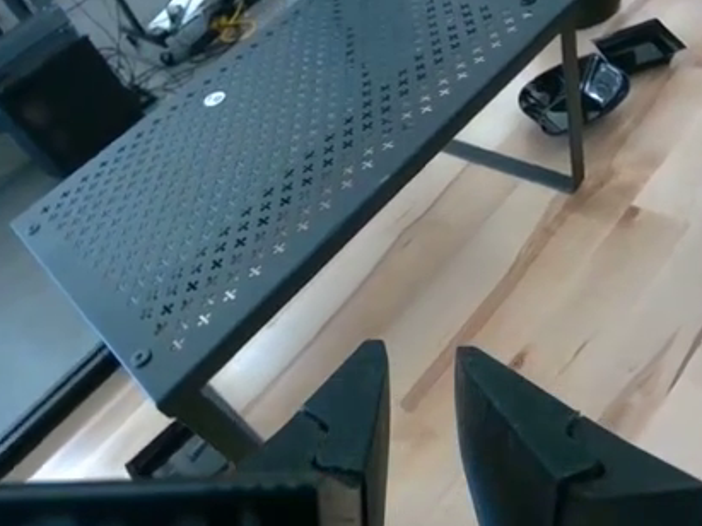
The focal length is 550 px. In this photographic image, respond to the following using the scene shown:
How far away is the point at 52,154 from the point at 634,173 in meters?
2.548

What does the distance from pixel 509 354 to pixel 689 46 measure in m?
0.353

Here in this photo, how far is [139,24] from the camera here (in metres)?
3.183

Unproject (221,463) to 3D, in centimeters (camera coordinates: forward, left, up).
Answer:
(37.4, 8.7, -13.5)

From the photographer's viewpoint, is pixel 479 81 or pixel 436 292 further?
pixel 436 292

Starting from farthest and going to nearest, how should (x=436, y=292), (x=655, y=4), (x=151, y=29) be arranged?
1. (x=151, y=29)
2. (x=655, y=4)
3. (x=436, y=292)

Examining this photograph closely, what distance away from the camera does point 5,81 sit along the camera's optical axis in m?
2.275

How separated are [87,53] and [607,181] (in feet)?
8.229

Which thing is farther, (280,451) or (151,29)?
(151,29)

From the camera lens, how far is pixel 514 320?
1.225 feet

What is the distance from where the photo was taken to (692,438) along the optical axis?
28.8 centimetres

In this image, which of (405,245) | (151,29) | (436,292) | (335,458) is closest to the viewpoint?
(335,458)

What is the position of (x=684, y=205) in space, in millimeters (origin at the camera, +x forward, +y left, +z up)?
(384, -239, 41)

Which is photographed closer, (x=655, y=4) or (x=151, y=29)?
(x=655, y=4)

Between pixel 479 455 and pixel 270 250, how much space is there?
19.4 cm

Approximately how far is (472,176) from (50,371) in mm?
1816

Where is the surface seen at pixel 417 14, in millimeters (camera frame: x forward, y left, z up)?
(371, -45, 167)

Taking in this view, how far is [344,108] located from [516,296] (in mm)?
176

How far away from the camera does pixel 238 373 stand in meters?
0.428

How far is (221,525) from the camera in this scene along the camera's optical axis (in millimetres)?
36

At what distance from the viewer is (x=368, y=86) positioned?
0.336 m

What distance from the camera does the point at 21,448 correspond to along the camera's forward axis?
44.5cm

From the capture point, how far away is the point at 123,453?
1.367ft
